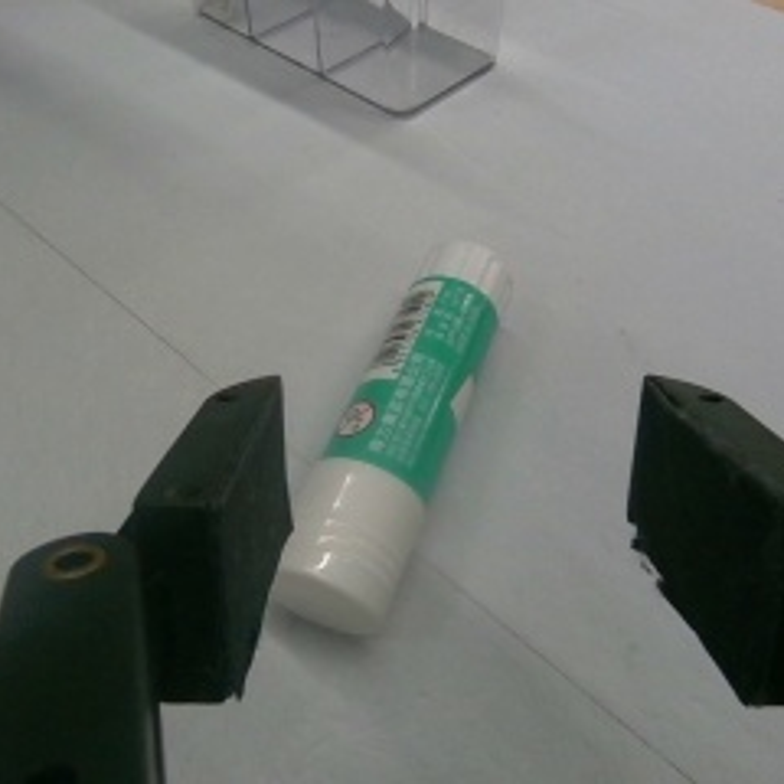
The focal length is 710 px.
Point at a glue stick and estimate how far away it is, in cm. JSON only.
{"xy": [360, 498], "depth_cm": 13.7}
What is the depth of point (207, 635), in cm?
7.4
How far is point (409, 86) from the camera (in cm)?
26.2
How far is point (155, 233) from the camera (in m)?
0.220
